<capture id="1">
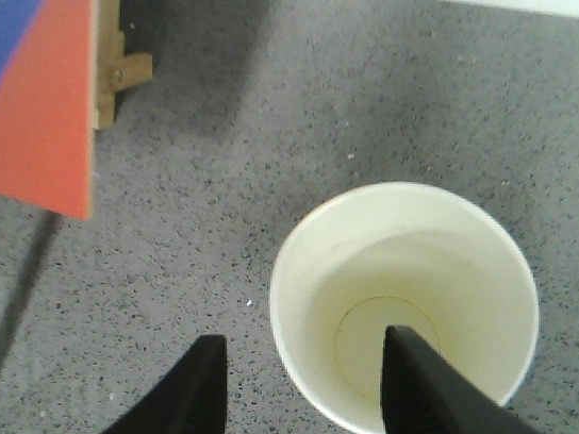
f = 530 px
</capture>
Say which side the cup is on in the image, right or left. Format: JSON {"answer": "right"}
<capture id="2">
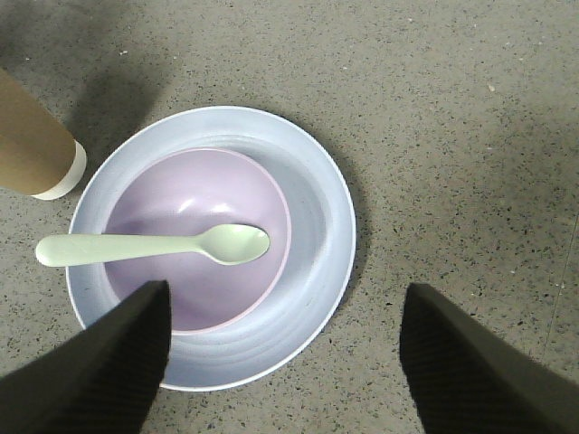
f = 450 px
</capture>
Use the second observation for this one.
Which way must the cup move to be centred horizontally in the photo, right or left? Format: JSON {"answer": "right"}
